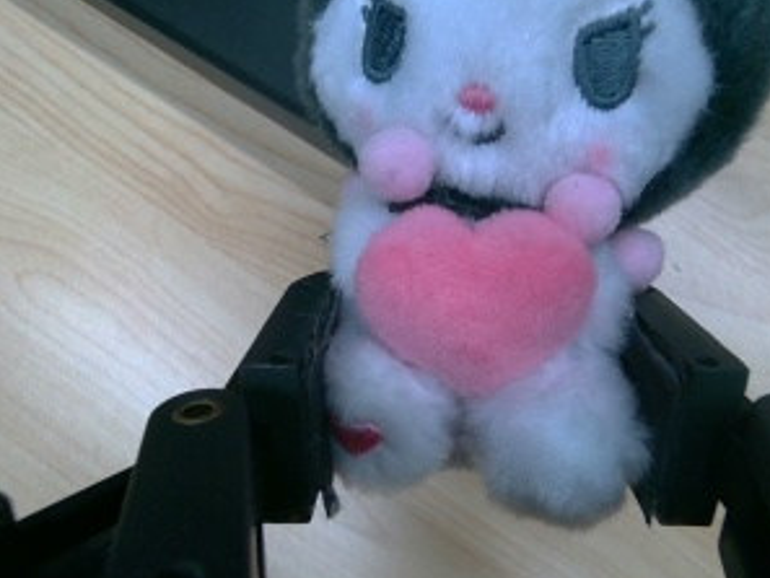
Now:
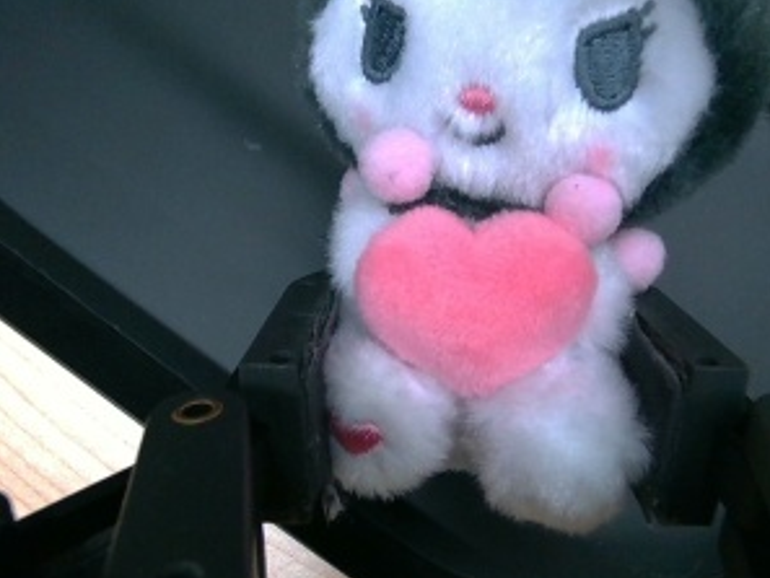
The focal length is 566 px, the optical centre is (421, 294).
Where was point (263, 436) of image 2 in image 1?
on the gripper
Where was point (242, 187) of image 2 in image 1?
out of view
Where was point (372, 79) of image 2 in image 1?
moved
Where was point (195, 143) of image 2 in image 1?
out of view
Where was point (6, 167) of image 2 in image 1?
out of view
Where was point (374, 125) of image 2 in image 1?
moved
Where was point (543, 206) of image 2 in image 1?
moved
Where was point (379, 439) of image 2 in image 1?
moved
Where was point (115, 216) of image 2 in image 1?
out of view
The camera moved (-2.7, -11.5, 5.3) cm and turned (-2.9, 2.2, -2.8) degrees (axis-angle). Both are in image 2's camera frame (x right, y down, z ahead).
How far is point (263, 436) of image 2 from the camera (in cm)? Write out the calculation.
Match in image 1: it moves with the camera, so can't triangulate
Depth ≈ 7.4 cm
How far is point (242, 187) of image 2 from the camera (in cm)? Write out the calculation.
Match in image 1: out of view, so can't triangulate
Depth ≈ 13.9 cm
